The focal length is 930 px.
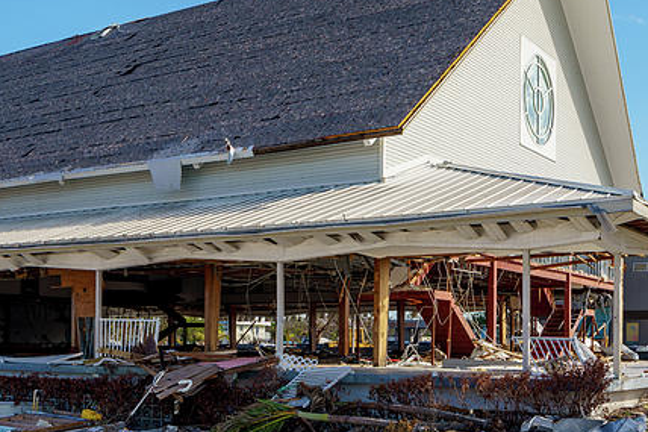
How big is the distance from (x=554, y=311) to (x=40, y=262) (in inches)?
644

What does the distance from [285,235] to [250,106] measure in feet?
19.9

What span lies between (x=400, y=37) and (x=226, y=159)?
458 cm

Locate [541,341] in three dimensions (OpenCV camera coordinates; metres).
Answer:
(4.85, 2.81, 20.79)

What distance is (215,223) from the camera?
15.9 metres

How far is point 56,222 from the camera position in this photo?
20.5 metres

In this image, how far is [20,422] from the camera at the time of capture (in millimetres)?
15111

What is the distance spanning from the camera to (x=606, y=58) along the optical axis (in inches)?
964

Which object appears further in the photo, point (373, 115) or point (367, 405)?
point (373, 115)

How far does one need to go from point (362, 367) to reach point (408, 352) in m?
4.89

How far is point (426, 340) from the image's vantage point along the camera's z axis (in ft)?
94.6

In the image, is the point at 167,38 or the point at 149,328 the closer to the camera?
the point at 149,328

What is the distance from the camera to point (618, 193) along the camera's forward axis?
486 inches

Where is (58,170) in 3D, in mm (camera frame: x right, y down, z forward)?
(-6227, -1063, 21809)

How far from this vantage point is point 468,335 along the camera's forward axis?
67.3 feet

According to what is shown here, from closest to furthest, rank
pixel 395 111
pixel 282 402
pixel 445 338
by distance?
pixel 282 402
pixel 395 111
pixel 445 338

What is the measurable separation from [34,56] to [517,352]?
1808 cm

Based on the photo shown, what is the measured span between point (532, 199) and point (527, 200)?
0.12 metres

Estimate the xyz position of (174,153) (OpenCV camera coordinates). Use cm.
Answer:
(-320, -133, 1998)

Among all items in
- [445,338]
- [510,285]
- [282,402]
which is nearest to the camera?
[282,402]

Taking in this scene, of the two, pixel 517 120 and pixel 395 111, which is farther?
pixel 517 120

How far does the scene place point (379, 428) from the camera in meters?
12.7

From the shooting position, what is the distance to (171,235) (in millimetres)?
15757
